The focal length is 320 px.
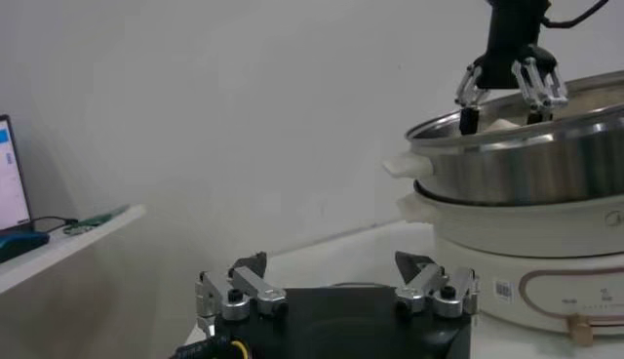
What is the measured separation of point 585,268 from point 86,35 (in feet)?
2.944

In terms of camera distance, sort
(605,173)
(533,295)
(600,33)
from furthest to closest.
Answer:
(600,33) > (533,295) > (605,173)

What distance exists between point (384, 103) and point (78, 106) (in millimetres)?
664

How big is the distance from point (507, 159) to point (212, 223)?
24.52 inches

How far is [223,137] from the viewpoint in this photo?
0.698 m

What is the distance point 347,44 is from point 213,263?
576mm

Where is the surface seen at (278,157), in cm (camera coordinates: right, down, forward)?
(-8.1, -5.5, 70.6)

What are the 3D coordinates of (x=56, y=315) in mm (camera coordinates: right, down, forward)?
(-643, 329, 787)

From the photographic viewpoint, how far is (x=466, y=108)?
40.9 cm

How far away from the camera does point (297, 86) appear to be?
674 mm

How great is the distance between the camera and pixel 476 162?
1.001ft

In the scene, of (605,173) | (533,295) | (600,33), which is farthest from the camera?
(600,33)

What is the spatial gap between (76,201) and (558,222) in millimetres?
890

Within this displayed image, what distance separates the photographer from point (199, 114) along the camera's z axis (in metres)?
0.690

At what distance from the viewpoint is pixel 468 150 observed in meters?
0.306

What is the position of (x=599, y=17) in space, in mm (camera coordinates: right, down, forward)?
(569, -331, 637)

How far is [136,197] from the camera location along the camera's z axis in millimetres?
729

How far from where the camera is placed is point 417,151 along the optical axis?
374mm

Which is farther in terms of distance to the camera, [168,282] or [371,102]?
[168,282]

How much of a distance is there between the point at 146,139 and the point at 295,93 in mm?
345

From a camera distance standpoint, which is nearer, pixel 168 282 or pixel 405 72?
pixel 405 72

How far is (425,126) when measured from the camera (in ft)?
1.531

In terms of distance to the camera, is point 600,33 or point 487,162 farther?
point 600,33
